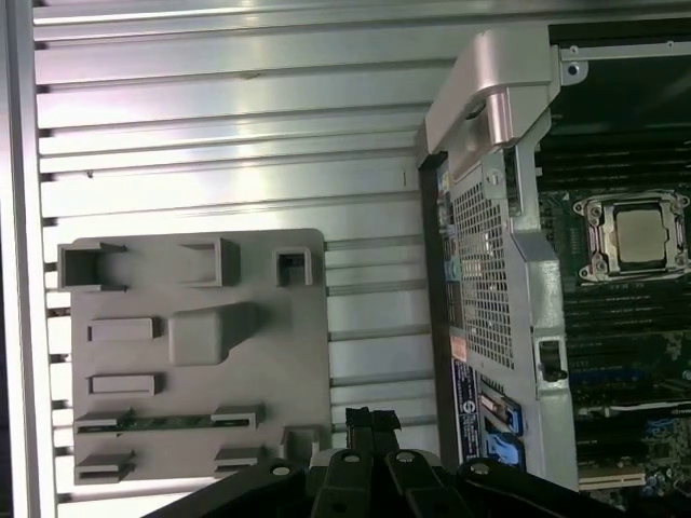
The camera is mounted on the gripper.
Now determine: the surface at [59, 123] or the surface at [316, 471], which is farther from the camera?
The surface at [59, 123]
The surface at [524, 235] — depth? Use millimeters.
About 222 mm
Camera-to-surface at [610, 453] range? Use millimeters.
About 354 mm
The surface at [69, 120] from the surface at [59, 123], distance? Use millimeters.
About 9 mm
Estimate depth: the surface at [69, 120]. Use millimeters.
About 376 mm
